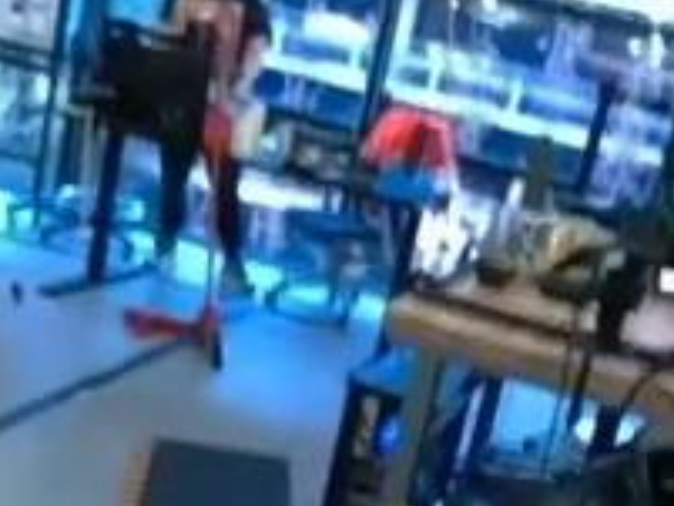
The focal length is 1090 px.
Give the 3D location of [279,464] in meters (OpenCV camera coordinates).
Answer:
(-0.179, 0.690, 3.536)

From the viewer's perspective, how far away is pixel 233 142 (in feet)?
16.78

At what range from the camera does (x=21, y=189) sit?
222.00 inches

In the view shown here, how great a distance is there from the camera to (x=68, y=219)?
5596mm

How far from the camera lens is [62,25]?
553.8 cm

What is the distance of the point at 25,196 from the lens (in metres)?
5.63

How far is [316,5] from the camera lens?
533.5cm

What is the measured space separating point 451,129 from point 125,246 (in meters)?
1.68

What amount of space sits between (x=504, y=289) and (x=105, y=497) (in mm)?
1277

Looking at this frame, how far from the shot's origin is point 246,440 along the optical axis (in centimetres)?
369.5

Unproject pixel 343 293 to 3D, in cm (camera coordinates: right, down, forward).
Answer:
(4.5, 20.2, 530.4)

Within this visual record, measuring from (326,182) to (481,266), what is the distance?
8.571 feet

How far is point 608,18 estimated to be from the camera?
5.02 meters

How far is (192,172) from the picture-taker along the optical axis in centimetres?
522.1

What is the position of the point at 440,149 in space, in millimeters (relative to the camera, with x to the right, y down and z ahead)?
(503, -483, 5188)
